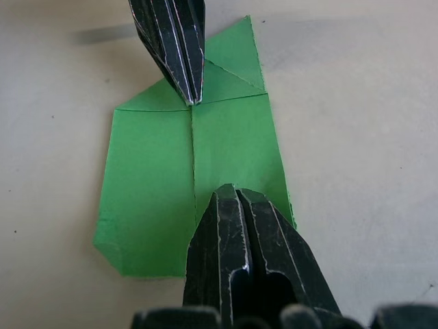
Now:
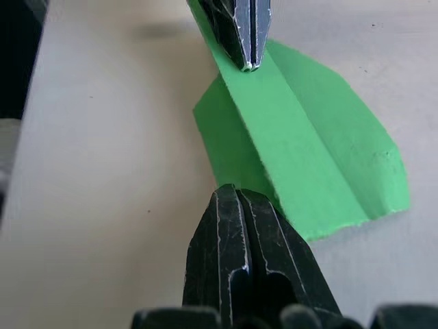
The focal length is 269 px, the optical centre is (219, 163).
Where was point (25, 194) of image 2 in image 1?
out of view
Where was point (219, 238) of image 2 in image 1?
on the gripper
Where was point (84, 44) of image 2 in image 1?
out of view
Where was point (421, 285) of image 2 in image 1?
hidden
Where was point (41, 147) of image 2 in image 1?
out of view
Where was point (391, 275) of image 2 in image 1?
hidden
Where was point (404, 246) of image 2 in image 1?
hidden
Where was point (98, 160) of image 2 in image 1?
out of view
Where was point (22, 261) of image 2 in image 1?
out of view
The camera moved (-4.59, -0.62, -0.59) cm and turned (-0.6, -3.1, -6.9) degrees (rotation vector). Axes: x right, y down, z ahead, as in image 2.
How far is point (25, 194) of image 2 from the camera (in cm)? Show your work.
Same point in image 1: out of view, so can't triangulate
Depth by eye ~ 11.0 cm
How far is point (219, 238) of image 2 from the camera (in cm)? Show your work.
Same point in image 1: it moves with the camera, so can't triangulate
Depth by eye ~ 6.5 cm
